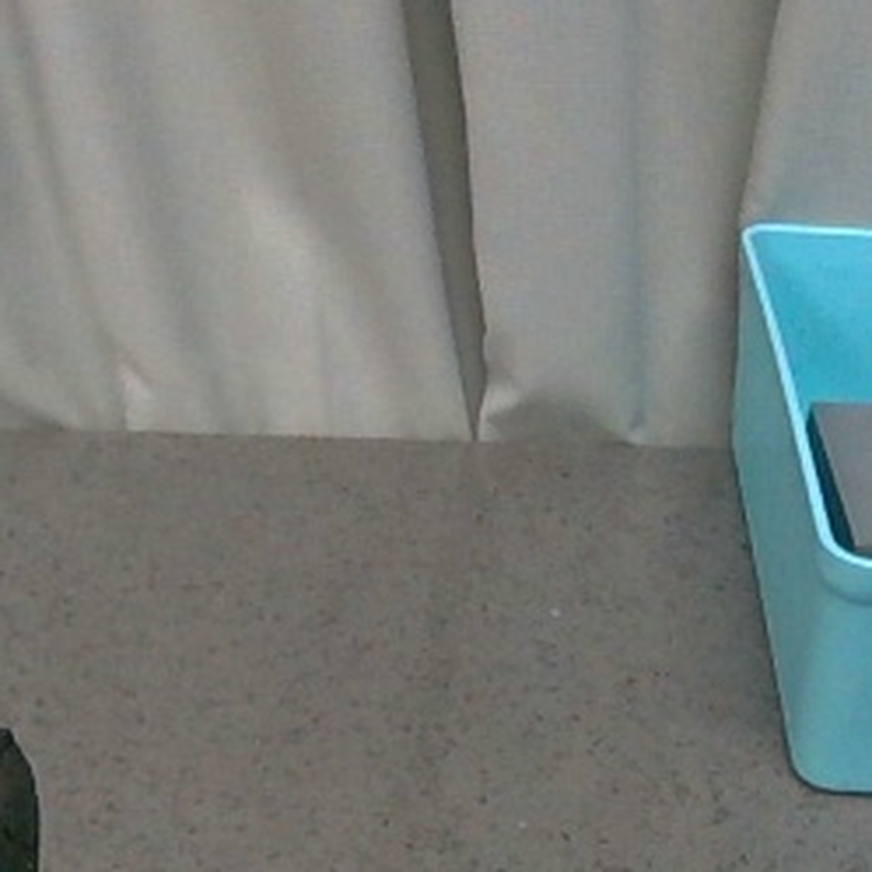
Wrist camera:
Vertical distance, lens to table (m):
0.34
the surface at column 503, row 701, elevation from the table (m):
0.00
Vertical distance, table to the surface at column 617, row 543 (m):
0.00
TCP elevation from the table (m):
0.27
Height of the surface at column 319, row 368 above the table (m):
0.03
